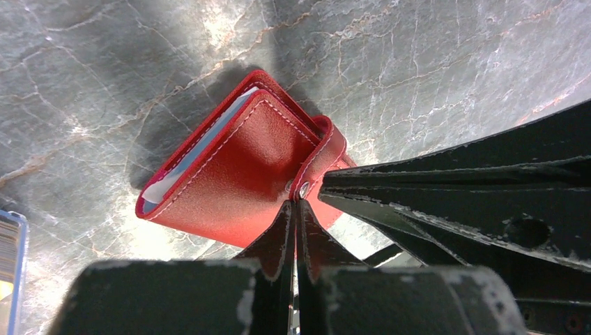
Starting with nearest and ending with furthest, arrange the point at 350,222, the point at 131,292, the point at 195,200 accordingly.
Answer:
the point at 131,292 → the point at 195,200 → the point at 350,222

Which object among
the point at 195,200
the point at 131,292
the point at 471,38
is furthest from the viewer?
the point at 471,38

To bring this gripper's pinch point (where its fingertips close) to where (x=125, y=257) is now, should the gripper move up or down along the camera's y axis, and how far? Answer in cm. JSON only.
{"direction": "down", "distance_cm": 2.5}

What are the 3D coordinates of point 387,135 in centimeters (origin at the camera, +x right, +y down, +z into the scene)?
(5.6, -2.1, 19.3)

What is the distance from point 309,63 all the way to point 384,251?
24.2 centimetres

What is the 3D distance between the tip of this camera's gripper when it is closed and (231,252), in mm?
66

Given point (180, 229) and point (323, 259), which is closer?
point (323, 259)

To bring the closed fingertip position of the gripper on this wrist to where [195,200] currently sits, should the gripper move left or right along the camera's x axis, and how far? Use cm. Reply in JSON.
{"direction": "left", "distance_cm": 4.2}

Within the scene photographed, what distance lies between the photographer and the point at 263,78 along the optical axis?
122mm

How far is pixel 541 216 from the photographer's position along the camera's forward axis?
0.08m

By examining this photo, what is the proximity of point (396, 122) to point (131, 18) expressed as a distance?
0.15 metres

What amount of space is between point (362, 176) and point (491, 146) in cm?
4.6

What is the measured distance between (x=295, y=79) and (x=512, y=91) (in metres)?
0.20

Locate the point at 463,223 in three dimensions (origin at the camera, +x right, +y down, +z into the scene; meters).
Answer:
(0.048, 0.016, 0.089)

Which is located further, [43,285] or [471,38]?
[471,38]

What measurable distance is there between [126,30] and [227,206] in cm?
7.7

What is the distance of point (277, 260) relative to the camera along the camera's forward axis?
7.7 cm

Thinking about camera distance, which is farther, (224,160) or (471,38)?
(471,38)

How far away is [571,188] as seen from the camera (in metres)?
0.07

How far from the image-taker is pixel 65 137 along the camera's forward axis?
0.10m

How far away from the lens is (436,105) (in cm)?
19.9

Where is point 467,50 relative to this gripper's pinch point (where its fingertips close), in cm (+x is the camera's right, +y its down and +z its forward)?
(10.2, -8.9, 3.0)

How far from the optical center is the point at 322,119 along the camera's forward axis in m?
0.14

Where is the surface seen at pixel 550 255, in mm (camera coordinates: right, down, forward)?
(60, 21, 72)

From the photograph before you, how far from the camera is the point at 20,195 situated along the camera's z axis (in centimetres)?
10.7

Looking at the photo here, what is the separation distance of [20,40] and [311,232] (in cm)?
10.0

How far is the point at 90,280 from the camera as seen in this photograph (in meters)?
0.03
